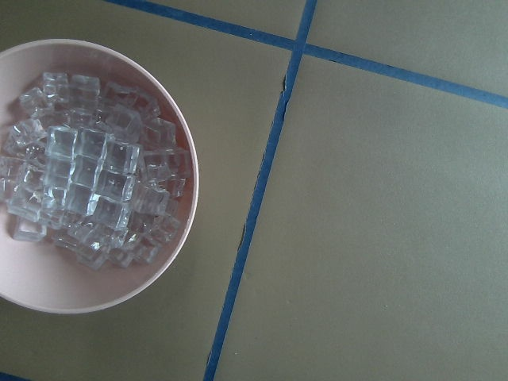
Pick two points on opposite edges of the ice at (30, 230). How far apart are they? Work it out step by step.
Physical size ~ 1.9 cm
Edges: (28, 241), (32, 221)
Apparent size = sqrt((32 - 28)**2 + (241 - 221)**2) = 20 px
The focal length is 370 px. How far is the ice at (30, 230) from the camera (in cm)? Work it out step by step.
Depth = focal length * physical size / apparent size = 370 * 1.9 / 20 = 35.1 cm
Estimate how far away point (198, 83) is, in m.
0.356
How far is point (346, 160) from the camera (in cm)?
35.8
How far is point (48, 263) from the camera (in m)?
0.321
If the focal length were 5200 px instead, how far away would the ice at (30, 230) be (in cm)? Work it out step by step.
Depth = focal length * physical size / apparent size = 5200 * 1.9 / 20 = 494.0 cm
